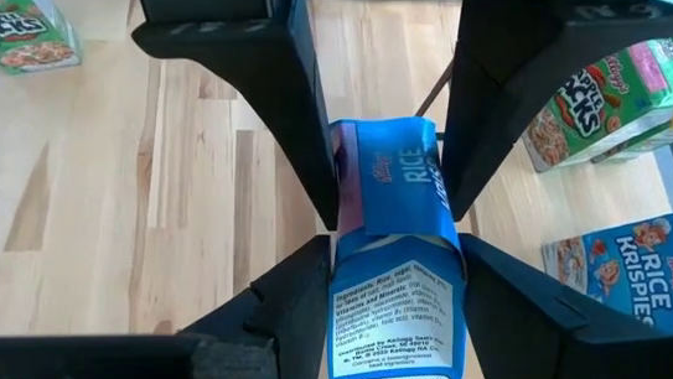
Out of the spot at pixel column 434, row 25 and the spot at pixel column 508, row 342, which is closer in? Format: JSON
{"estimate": "spot at pixel column 508, row 342"}
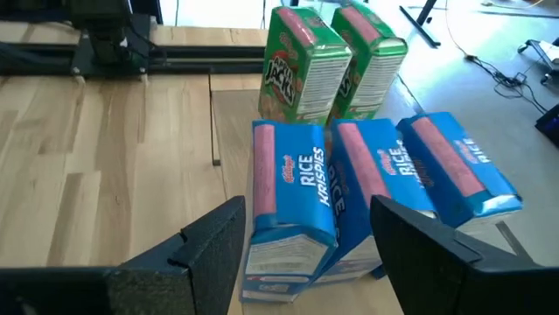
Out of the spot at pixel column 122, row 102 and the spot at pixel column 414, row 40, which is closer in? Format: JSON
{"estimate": "spot at pixel column 122, row 102"}
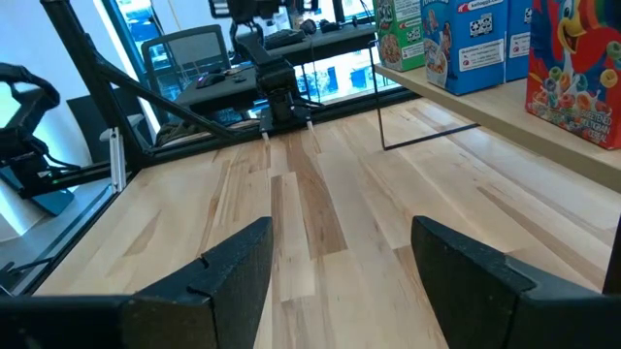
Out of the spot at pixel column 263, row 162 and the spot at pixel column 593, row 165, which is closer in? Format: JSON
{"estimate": "spot at pixel column 593, row 165"}
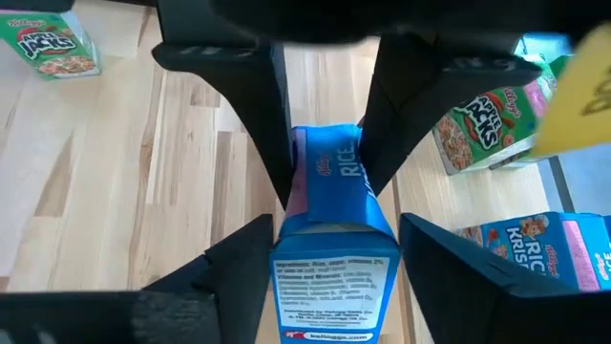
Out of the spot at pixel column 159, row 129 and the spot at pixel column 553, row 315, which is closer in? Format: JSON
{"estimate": "spot at pixel column 553, row 315"}
